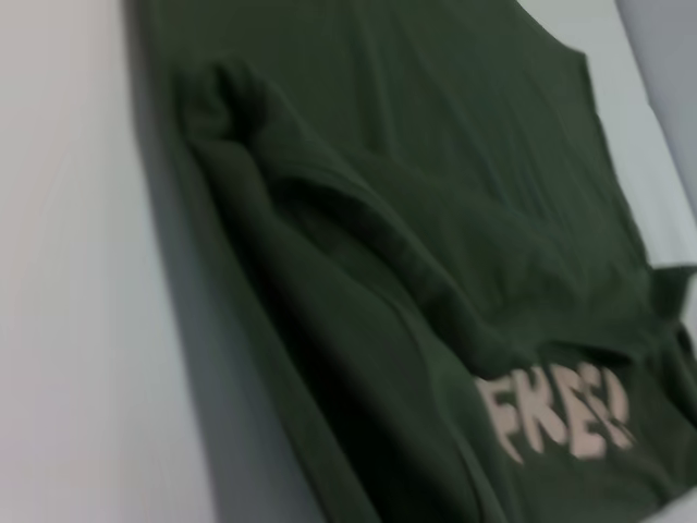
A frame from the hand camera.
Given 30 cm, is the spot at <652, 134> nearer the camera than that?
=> no
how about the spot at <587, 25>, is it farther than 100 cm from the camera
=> no
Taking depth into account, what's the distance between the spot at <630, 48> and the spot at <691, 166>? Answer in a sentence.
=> In the real scene, the spot at <630, 48> and the spot at <691, 166> are separated by 18.2 cm, point to point.
